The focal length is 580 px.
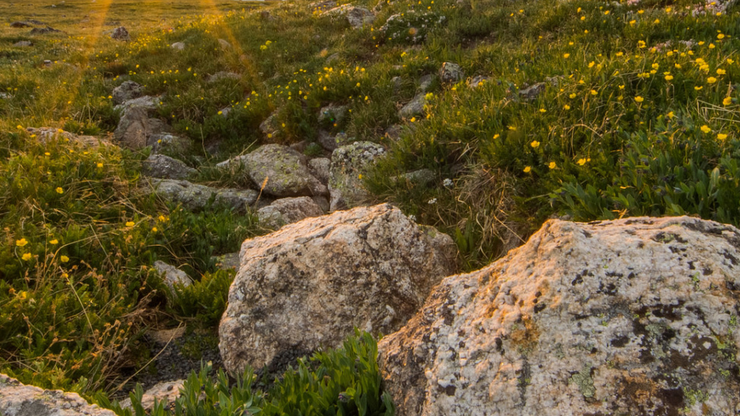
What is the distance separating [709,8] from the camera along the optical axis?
8235 mm

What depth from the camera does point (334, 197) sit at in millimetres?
6792

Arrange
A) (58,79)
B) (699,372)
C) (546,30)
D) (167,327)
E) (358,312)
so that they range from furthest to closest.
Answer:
(58,79) → (546,30) → (167,327) → (358,312) → (699,372)

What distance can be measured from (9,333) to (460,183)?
404 centimetres

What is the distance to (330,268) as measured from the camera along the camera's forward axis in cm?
432

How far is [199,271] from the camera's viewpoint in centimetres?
588

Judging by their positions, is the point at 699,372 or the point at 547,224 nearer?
the point at 699,372

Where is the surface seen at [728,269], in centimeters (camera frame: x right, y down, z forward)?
(172, 28, 277)

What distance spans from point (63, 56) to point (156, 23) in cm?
1876

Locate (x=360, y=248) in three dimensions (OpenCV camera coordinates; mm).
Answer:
(-72, 289, 4341)

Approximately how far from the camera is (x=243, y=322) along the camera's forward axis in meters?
4.25

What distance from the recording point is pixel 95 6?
187 ft

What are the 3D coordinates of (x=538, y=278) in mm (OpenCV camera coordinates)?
(867, 353, 2991)

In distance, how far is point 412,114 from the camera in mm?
8287

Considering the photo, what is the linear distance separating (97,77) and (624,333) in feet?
43.8

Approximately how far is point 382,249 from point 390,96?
507 cm

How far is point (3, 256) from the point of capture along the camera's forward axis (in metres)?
5.27

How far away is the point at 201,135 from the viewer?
992cm

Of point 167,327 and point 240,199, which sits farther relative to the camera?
point 240,199

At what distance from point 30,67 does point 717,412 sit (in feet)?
62.7

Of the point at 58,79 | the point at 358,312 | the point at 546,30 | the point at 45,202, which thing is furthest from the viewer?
the point at 58,79

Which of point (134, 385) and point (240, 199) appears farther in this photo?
point (240, 199)

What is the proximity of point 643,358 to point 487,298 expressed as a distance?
819 mm
